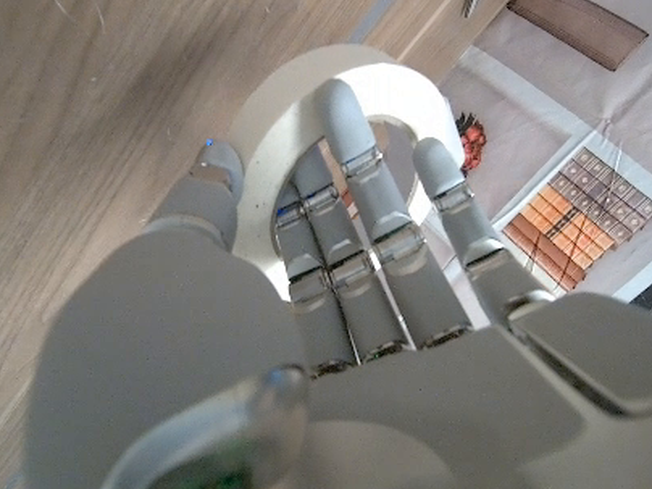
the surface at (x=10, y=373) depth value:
24.6 cm
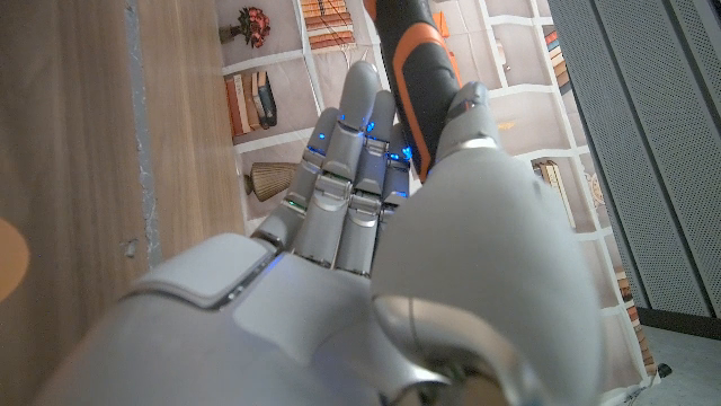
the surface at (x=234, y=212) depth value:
45.1 cm
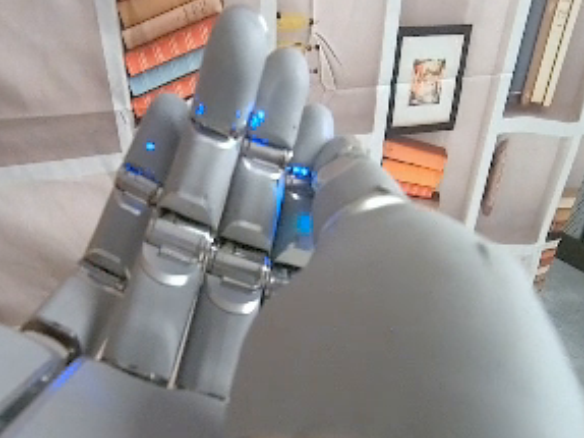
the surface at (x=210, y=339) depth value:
11.1 cm
